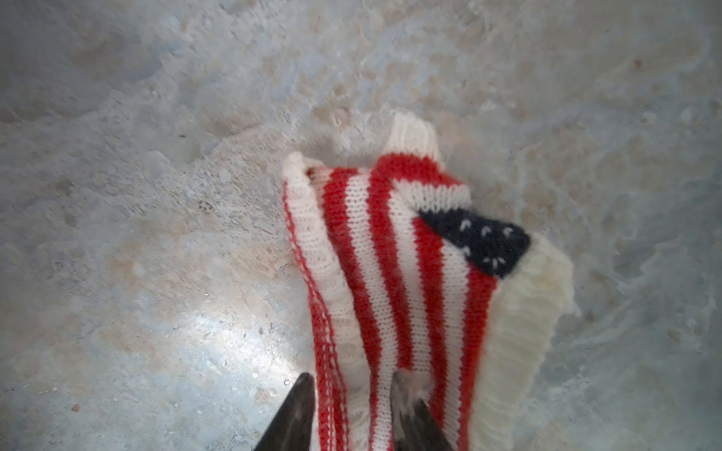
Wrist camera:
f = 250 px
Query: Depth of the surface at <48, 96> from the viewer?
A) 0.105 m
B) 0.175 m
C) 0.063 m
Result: A) 0.105 m
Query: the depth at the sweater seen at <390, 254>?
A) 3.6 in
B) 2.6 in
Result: A) 3.6 in
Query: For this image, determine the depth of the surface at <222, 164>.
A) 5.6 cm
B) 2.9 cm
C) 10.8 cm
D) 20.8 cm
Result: C) 10.8 cm
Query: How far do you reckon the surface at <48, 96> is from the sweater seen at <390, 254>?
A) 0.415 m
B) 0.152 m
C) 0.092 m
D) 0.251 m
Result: B) 0.152 m
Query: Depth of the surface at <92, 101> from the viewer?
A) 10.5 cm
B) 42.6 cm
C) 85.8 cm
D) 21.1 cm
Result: A) 10.5 cm
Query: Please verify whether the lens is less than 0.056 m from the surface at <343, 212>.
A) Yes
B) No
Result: B) No
